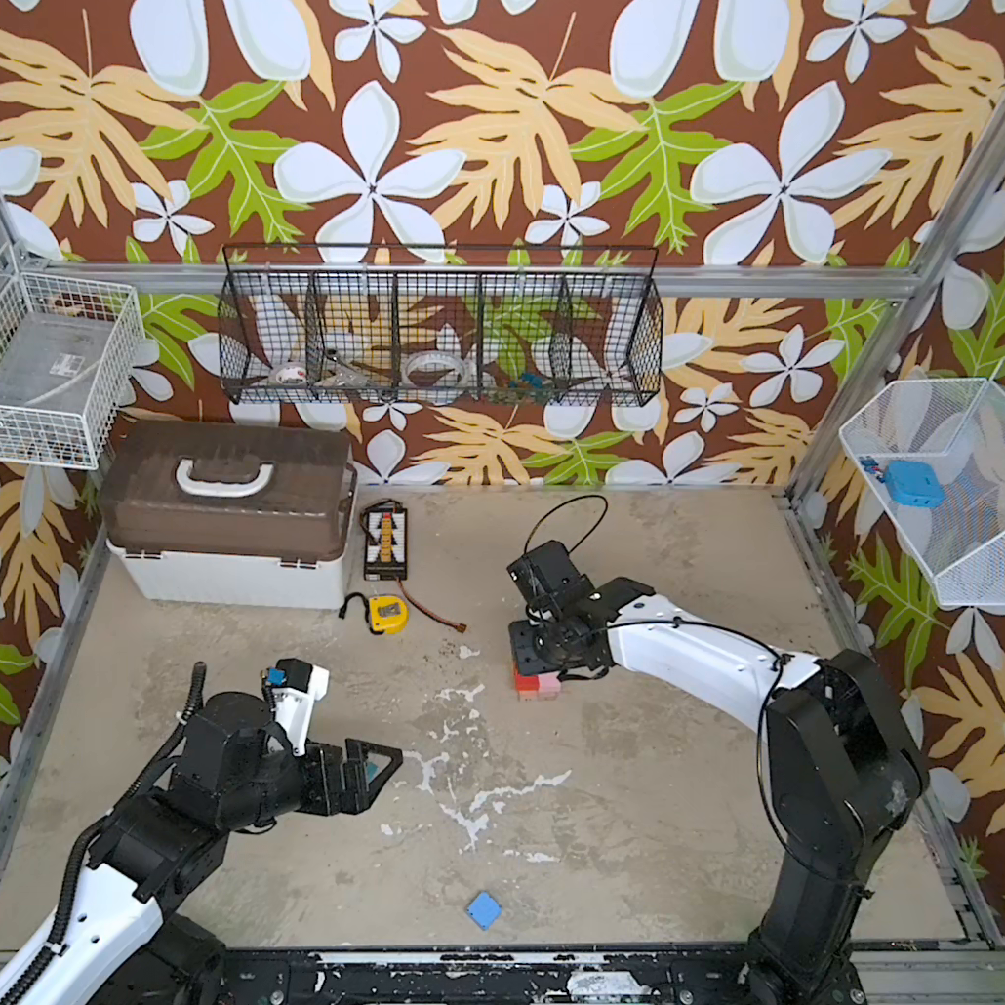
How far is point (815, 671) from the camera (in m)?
0.526
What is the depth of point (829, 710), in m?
0.546
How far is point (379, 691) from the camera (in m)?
0.992
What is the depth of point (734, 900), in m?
0.817
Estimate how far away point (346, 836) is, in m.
0.870
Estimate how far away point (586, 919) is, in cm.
81.1
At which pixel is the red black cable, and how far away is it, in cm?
(462, 627), 105.3 cm
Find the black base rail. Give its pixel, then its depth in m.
(704, 988), 0.756 m
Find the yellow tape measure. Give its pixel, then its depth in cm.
(387, 615), 103.9 cm
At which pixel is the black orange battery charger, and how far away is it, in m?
(384, 540), 1.140 m
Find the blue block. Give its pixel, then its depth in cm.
(485, 910), 80.8 cm
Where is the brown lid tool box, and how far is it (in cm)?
(235, 539), 97.2 cm
